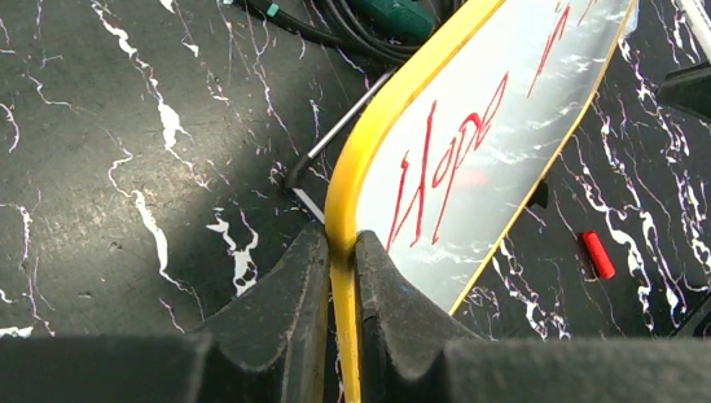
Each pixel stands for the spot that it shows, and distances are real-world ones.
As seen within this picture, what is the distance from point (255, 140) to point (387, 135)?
254mm

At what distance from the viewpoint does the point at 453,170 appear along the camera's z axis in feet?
0.622

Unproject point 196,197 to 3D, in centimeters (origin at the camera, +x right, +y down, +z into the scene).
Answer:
(-9.7, -0.3, 34.0)

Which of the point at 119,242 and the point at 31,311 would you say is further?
the point at 119,242

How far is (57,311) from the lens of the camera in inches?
11.62

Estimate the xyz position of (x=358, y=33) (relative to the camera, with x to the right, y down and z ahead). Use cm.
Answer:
(0.2, -12.3, 40.2)

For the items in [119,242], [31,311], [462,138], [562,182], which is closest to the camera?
[462,138]

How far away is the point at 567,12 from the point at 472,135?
2.86 inches

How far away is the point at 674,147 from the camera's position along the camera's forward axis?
0.591 m

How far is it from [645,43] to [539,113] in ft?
1.364

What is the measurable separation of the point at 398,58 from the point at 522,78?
0.217m

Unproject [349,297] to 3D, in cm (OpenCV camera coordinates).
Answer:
(-0.2, 2.4, 14.1)

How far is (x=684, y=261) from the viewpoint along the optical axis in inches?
22.29

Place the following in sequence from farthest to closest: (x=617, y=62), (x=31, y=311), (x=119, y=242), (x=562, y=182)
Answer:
(x=617, y=62) > (x=562, y=182) > (x=119, y=242) > (x=31, y=311)

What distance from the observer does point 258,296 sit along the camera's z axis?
3.71 inches

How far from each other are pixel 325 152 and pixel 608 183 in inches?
11.58

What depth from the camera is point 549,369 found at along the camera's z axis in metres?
0.032

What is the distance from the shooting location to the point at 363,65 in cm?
41.6

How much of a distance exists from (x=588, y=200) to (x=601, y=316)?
10.3 centimetres

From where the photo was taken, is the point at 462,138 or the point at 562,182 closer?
the point at 462,138

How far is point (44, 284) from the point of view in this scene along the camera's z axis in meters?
0.294

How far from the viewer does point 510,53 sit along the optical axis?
6.91 inches
